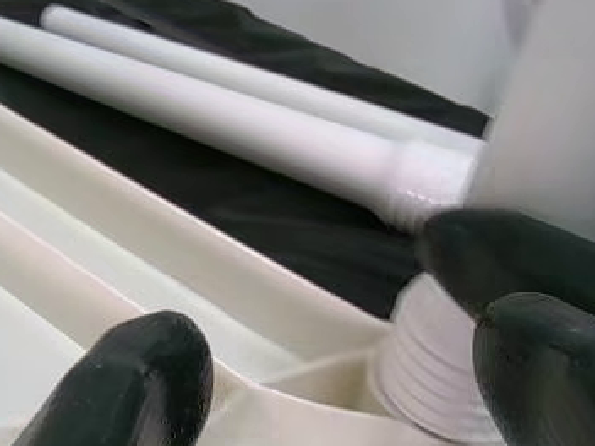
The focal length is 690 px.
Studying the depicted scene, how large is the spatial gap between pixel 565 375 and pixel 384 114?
32.9cm

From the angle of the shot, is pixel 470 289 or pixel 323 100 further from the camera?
pixel 323 100

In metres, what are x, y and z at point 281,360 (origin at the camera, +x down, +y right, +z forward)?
(0.049, -0.006, 0.245)

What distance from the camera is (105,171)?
0.285 metres

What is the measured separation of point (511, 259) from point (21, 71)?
34.5 cm

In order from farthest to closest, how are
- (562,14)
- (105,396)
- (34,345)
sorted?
(34,345) → (562,14) → (105,396)

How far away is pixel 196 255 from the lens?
263mm

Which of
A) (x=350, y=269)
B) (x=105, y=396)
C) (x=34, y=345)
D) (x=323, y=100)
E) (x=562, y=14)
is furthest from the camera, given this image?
(x=323, y=100)

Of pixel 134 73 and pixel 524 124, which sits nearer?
pixel 524 124

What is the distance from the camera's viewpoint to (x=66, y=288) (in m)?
0.245

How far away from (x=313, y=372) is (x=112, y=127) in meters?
0.229

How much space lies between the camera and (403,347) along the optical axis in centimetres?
20.1

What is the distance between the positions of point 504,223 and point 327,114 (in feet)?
0.800

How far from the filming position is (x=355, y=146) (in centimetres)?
35.9

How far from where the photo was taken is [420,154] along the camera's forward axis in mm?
346

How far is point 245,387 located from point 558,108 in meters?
0.115

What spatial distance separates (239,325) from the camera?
0.831 feet

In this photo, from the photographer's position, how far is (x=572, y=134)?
0.159 metres

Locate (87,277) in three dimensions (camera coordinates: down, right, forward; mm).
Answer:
(20, -75, 246)

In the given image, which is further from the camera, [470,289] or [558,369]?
[470,289]

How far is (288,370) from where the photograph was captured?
234 millimetres

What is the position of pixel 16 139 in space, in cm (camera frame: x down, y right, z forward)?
(-3.7, -12.5, 30.7)

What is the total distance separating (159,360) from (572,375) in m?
0.048
